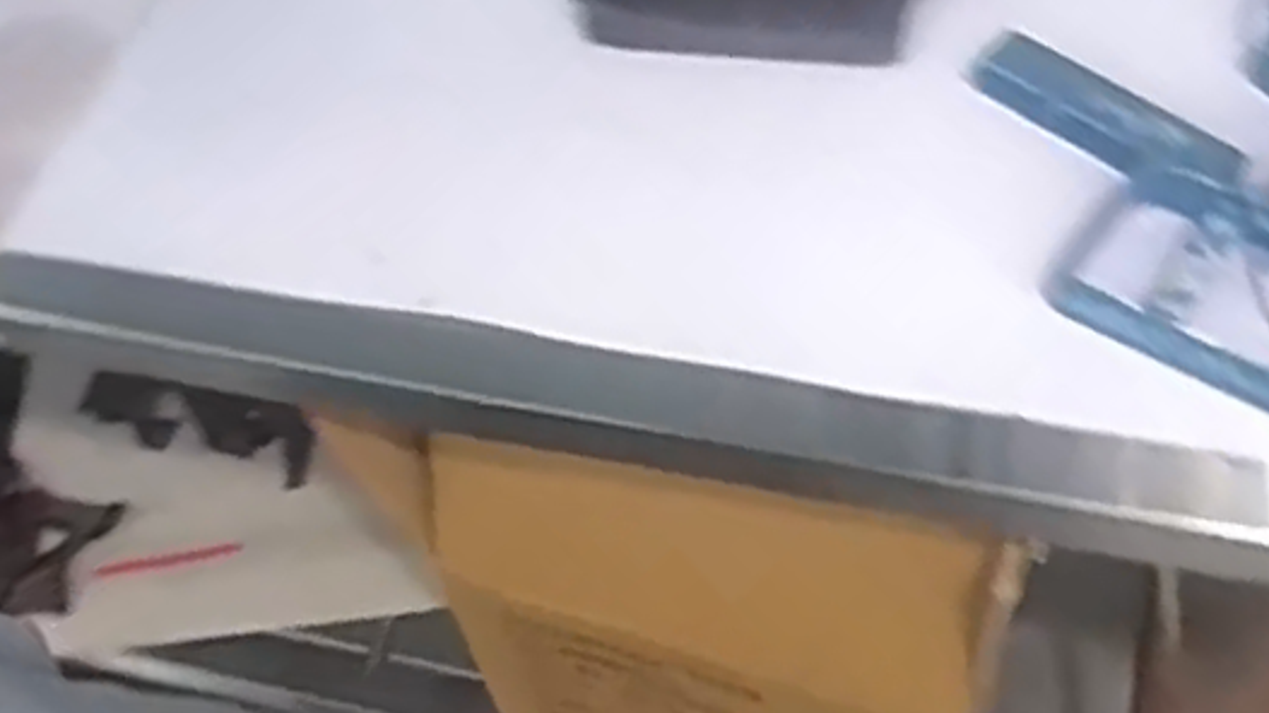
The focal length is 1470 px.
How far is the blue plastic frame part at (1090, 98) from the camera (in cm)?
87.8
